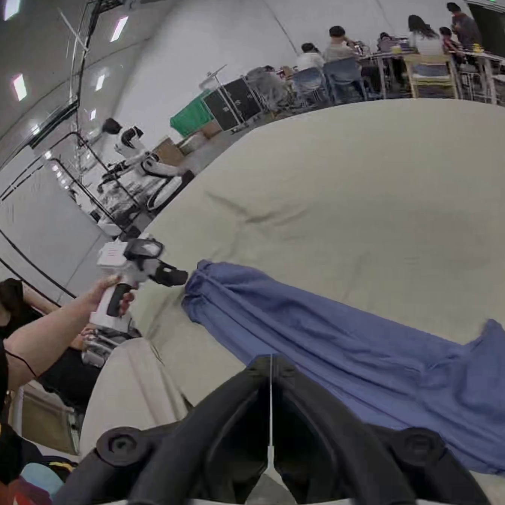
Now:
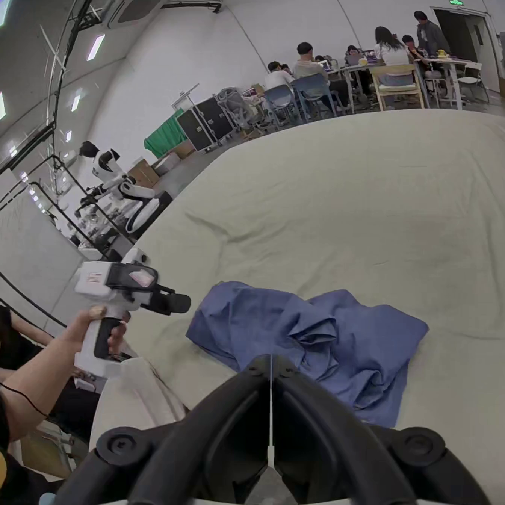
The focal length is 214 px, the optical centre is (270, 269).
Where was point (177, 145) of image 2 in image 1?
[203, 125]
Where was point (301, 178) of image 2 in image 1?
[329, 160]
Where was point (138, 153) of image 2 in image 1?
[163, 132]
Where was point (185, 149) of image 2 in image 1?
[211, 129]
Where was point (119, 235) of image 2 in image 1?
[140, 212]
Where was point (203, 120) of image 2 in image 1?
[231, 100]
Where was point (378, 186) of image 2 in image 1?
[410, 174]
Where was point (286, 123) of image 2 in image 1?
[315, 107]
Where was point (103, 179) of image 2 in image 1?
[126, 155]
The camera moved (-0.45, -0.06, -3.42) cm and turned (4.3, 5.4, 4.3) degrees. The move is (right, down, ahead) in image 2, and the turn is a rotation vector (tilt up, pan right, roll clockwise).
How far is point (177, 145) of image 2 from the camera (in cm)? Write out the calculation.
Same point in image 1: (203, 125)
Lens distortion: too large to triangulate
Depth ≈ 652.7 cm
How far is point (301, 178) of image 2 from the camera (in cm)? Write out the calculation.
Same point in image 1: (329, 160)
Lens distortion: too large to triangulate
Depth ≈ 67.4 cm
